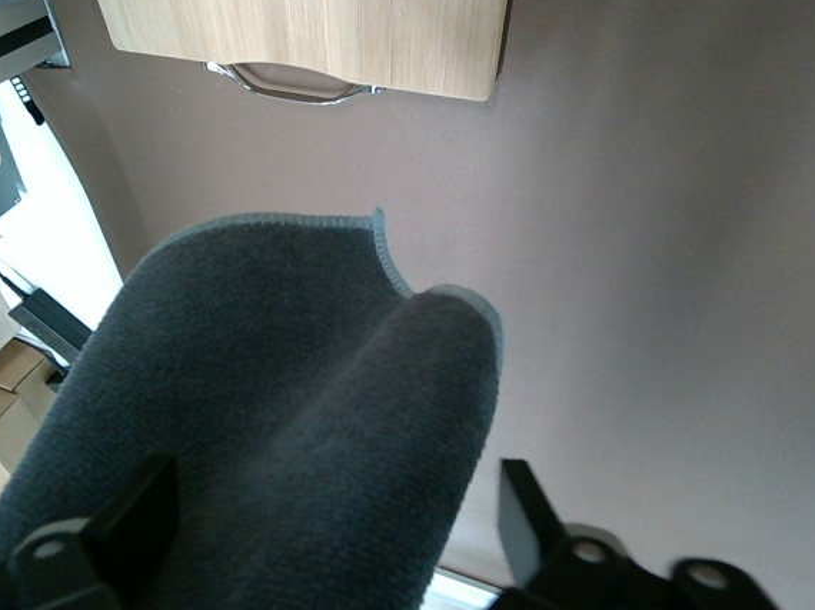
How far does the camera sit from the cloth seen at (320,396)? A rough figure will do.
16 cm
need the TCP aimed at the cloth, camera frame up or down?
up
